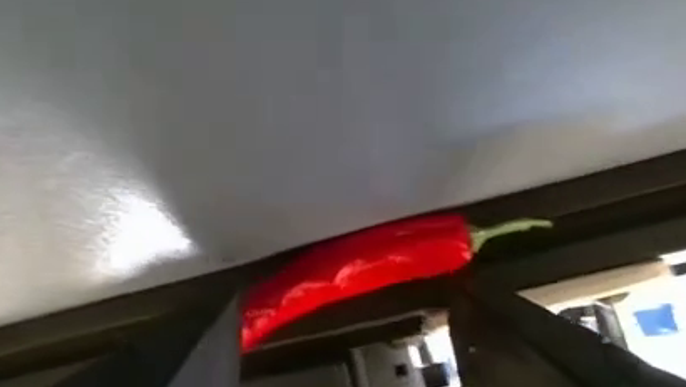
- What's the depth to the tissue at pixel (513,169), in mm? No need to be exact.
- This photo doesn't show any tissue.
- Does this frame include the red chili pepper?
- yes
